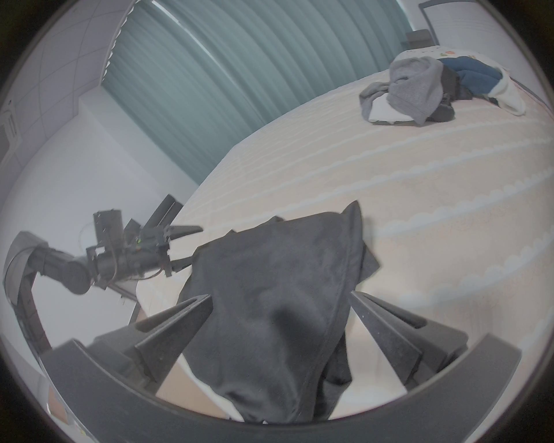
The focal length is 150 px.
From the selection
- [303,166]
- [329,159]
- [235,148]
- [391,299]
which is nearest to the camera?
[391,299]

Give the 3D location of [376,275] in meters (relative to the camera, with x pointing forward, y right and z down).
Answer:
(0.120, 0.094, 0.051)

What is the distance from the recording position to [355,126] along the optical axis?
302 mm

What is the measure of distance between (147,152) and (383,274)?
2832 mm

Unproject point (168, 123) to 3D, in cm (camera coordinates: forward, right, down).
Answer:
(151.9, -146.5, -133.3)

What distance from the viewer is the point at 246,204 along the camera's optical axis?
1.186 feet

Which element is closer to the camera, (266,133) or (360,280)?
(360,280)

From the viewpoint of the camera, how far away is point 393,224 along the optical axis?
0.449ft

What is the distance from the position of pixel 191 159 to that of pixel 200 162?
15.5 centimetres

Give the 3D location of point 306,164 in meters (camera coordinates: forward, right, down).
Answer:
(0.315, 0.066, -0.126)

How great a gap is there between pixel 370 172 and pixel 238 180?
432 millimetres

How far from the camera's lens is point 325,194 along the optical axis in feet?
0.73

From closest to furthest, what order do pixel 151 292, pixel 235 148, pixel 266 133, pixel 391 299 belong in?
pixel 391 299 → pixel 151 292 → pixel 266 133 → pixel 235 148

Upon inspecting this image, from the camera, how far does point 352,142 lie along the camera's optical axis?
0.27 m

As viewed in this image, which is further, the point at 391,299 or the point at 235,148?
the point at 235,148

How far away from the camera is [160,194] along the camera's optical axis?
203.7 centimetres

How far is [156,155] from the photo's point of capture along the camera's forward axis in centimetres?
182.7

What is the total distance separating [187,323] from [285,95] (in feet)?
5.41

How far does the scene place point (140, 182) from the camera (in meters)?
1.86

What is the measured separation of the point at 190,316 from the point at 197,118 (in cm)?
209.6

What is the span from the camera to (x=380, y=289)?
111 millimetres

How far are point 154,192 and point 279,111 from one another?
2.23 m
